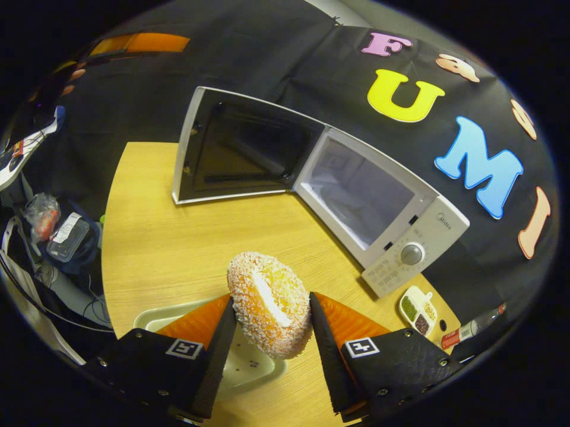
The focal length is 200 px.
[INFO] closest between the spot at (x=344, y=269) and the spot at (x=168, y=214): spot at (x=168, y=214)
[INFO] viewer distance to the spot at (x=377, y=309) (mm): 308
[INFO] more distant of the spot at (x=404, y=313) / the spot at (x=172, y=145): spot at (x=172, y=145)
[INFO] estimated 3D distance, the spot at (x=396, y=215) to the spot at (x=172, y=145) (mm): 694
